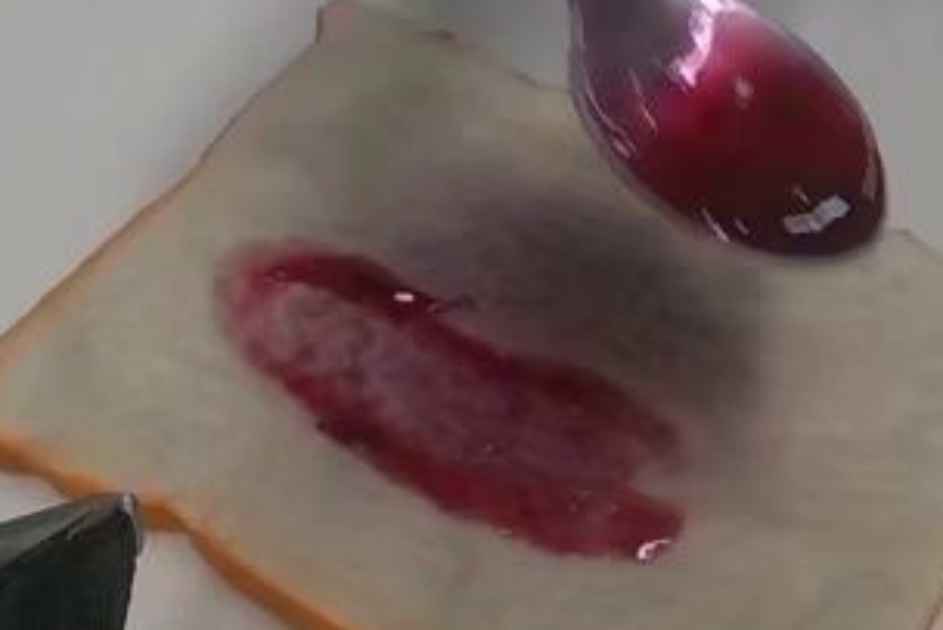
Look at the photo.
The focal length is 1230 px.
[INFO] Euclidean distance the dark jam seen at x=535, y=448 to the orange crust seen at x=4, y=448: 7.4 cm.
